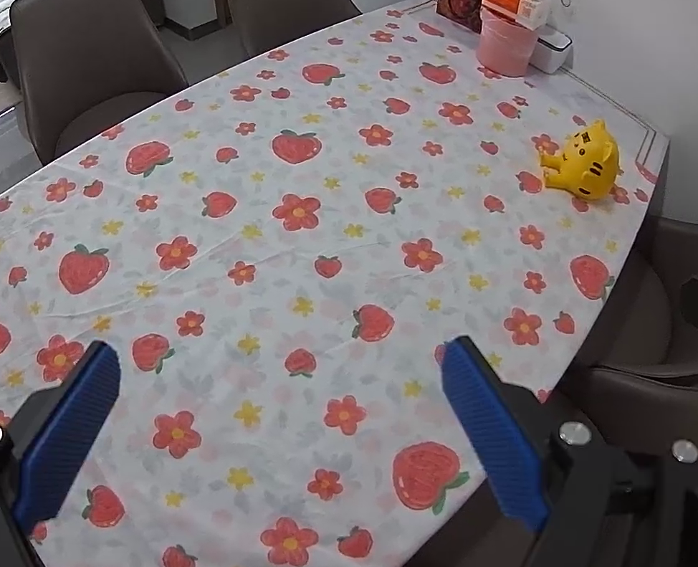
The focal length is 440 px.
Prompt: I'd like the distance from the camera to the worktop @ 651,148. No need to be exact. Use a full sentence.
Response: From where the picture was taken, the worktop @ 651,148 is about 792 millimeters away.

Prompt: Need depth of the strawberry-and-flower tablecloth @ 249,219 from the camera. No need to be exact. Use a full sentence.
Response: The strawberry-and-flower tablecloth @ 249,219 lies at roughly 591 millimeters from the camera.

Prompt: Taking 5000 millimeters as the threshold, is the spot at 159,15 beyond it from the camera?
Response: no

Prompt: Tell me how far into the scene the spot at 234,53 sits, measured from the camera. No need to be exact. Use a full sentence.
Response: The camera sees the spot at 234,53 at a depth of 2147 millimeters.

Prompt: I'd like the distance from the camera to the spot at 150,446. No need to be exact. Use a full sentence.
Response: In this image, the depth of the spot at 150,446 is roughly 423 millimeters.

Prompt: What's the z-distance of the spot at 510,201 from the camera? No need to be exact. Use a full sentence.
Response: From the viewpoint of this photo, the spot at 510,201 is 655 millimeters away.

